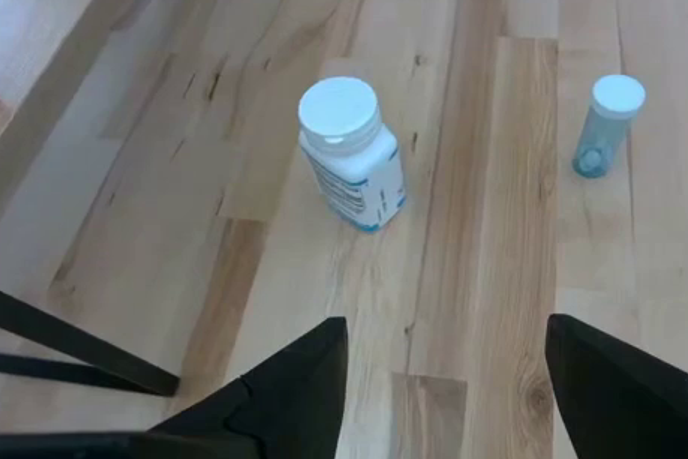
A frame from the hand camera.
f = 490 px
Jaw opening for the white bottle @ (x=348, y=143)?
A) 15.0 cm
B) 8.3 cm
C) 4.6 cm
D) 27.1 cm
C) 4.6 cm

What is the length of the white bottle @ (x=348, y=143) at its widest or tallest, whichever is longer?
A) 5.4 cm
B) 8.7 cm
B) 8.7 cm

So how far is the white bottle @ (x=348, y=143) from the small pale-blue bottle @ (x=618, y=93)?
A) 14.3 cm
B) 36.4 cm
C) 22.8 cm
D) 9.0 cm
A) 14.3 cm

